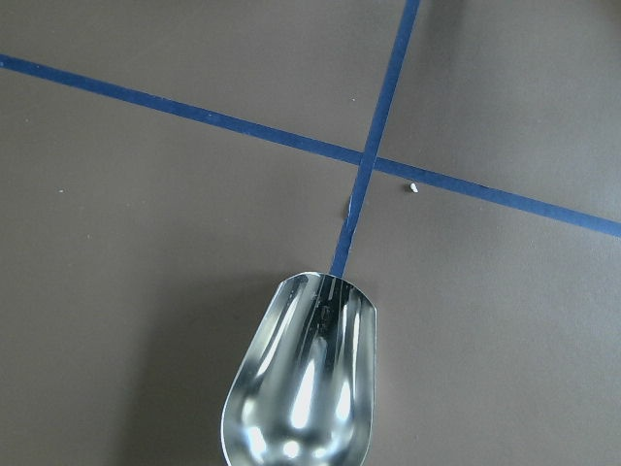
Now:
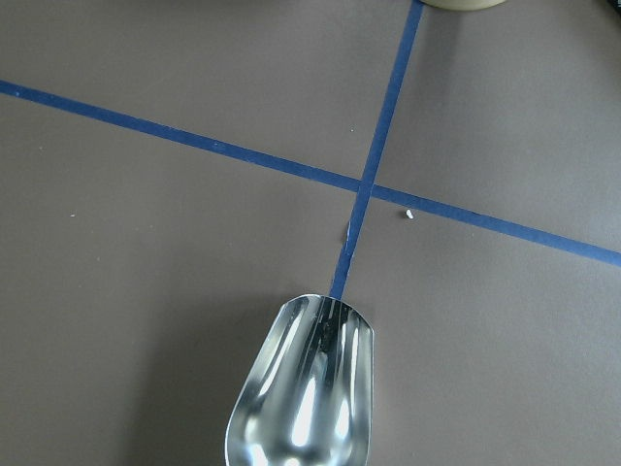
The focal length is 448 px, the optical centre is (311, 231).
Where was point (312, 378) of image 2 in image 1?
[312, 359]
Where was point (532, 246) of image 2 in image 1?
[543, 220]
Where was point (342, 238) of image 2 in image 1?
[343, 213]
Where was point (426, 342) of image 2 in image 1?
[431, 321]
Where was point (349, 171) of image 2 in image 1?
[351, 143]
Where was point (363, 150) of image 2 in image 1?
[365, 121]
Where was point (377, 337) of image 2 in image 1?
[380, 316]
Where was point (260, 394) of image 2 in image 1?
[258, 375]
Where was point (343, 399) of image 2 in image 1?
[345, 380]
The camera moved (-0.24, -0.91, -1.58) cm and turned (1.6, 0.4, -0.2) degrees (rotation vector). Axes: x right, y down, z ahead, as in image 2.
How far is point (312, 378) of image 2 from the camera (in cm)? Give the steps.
Same point in image 1: (312, 359)
Lens distortion: small
Corrected for the turn = (312, 359) rotated by (-1.6, -0.4, 0.2) degrees = (308, 373)
Shift in y = 373 - 378 = -5 px, too small to triangulate
Depth ≈ 32.0 cm
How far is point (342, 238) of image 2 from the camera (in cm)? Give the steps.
Same point in image 1: (343, 213)
Lens distortion: small
Corrected for the turn = (343, 213) rotated by (-1.6, -0.4, 0.2) degrees = (340, 226)
Shift in y = 226 - 238 = -12 px
Pixels from centre = 226 - 231 = -5 px
Depth = (focal length · move down - pixels from centre · move ahead) / shift = (448 · (-0.91) - (-5) · (-1.58)) / (-12) = (-407.68 - 7.9) / (-12) = -415.58 / (-12) = 34.6 cm
